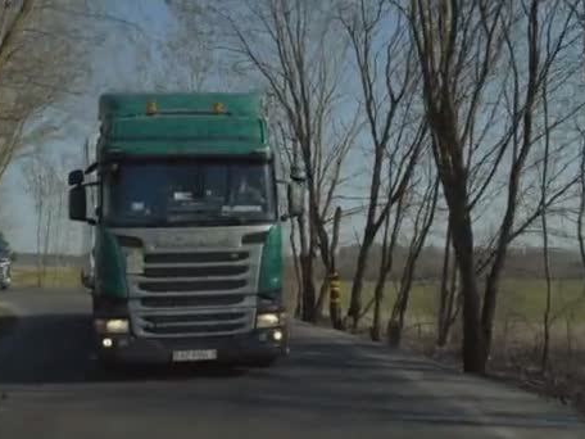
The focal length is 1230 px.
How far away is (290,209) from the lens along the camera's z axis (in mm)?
16375

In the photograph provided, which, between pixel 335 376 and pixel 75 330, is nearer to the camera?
pixel 335 376

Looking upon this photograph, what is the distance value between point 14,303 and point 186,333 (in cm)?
3432

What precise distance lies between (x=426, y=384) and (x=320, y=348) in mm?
6350

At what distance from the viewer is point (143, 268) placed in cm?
1551

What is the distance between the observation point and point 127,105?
16620 mm

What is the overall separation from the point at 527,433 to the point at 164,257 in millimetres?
5412

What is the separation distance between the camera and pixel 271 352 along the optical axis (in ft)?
52.9

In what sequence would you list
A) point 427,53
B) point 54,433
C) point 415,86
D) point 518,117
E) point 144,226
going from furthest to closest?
1. point 415,86
2. point 518,117
3. point 427,53
4. point 144,226
5. point 54,433

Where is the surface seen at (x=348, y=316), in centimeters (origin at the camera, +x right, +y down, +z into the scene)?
(176, 305, 3860)

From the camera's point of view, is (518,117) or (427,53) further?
(518,117)

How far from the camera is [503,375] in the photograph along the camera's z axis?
23321 millimetres

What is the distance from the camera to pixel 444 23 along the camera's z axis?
23022 mm

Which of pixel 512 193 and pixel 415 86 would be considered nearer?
pixel 512 193

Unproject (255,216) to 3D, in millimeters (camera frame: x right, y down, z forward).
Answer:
(-468, -41, 15694)

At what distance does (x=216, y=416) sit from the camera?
1321 centimetres

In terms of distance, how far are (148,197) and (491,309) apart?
11.6m

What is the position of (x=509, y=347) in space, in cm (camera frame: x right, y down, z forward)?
(634, 372, 3576)

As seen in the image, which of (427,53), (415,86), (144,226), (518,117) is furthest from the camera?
(415,86)

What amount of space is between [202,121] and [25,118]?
16.7m

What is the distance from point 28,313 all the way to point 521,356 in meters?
15.8

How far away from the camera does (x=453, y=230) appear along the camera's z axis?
75.6ft

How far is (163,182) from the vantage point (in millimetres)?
15676
